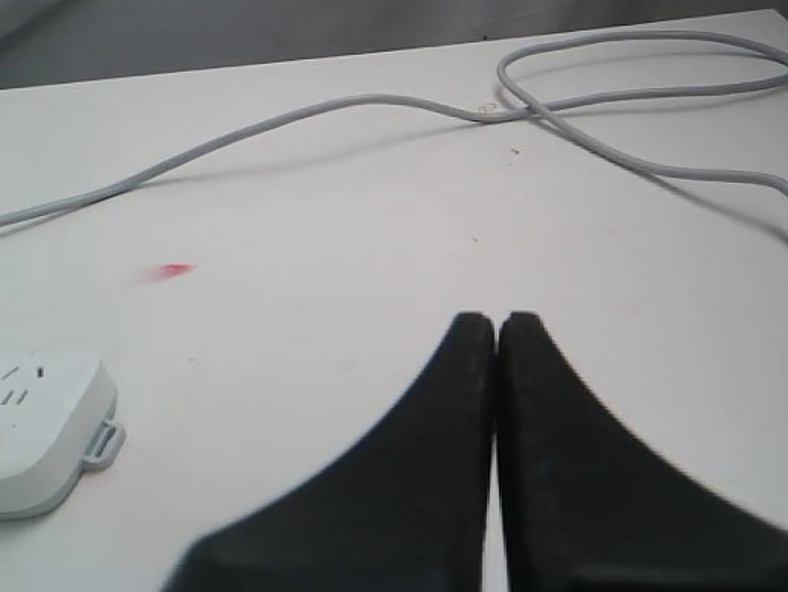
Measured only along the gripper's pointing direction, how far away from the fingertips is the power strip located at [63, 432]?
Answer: 14.7 cm
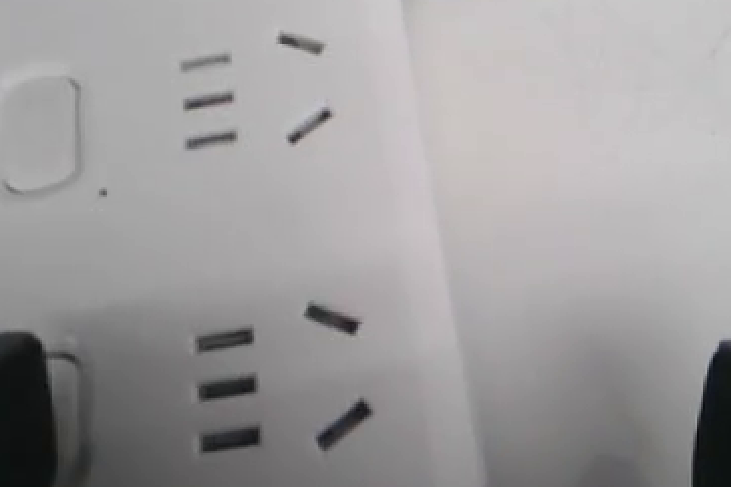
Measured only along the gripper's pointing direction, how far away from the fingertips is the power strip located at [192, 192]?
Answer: 1.9 cm
